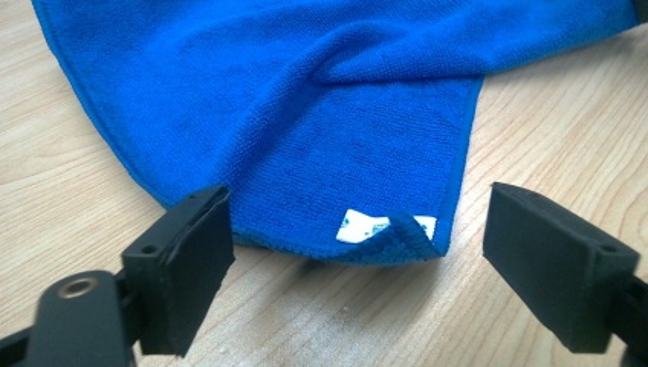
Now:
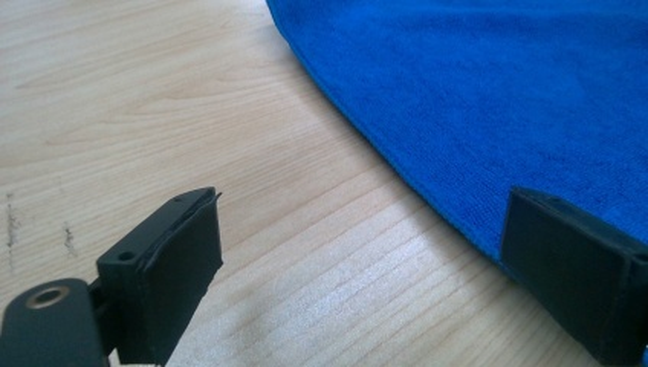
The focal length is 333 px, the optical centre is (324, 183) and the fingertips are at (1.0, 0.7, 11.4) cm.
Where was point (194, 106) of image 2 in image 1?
[4, 193]
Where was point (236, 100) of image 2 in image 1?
[54, 178]
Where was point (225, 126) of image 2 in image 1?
[34, 213]
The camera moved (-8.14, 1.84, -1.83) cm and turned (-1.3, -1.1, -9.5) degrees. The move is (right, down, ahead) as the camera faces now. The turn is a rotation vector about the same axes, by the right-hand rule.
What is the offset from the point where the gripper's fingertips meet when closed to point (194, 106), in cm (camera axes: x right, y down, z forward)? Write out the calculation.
Match in image 1: (4, 193)
Lens distortion: small
Without the rotation = (4, 193) rotated by (1.3, 1.1, 9.5) degrees = (19, 134)
Shift in x = 19 - 194 = -175 px
Pixels from centre = 19 - 324 = -305 px
Depth = (focal length * move right - pixels from centre * move ahead) / shift = (333 * (-8.14) - (-305) * (-1.83)) / (-175) = (-2710.62 - 558.15) / (-175) = -3268.77 / (-175) = 18.7 cm
Right of the camera = (x - centre x) * depth / focal length = (194 - 324) * 18.7 / 333 = -7.3 cm
Down from the camera = (y - centre y) * depth / focal length = (106 - 183) * 18.7 / 333 = -4.3 cm
Offset = (right, down, depth) - fingertips = (-7.3, -4.3, 18.7) - (1.0, 0.7, 11.4) = (-8.3, -5.0, 7.3) cm
Between the fingers? no
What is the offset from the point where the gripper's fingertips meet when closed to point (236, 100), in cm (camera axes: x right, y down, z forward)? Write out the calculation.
Match in image 1: (54, 178)
Lens distortion: small
Without the rotation = (54, 178) rotated by (1.3, 1.1, 9.5) degrees = (69, 127)
Shift in x = 69 - 236 = -167 px
Pixels from centre = 69 - 324 = -255 px
Depth = (focal length * move right - pixels from centre * move ahead) / shift = (333 * (-8.14) - (-255) * (-1.83)) / (-167) = (-2710.62 - 466.65) / (-167) = -3177.27 / (-167) = 19.0 cm
Right of the camera = (x - centre x) * depth / focal length = (236 - 324) * 19.0 / 333 = -5.0 cm
Down from the camera = (y - centre y) * depth / focal length = (100 - 183) * 19.0 / 333 = -4.7 cm
Offset = (right, down, depth) - fingertips = (-5.0, -4.7, 19.0) - (1.0, 0.7, 11.4) = (-6.0, -5.4, 7.6) cm
Between the fingers? no
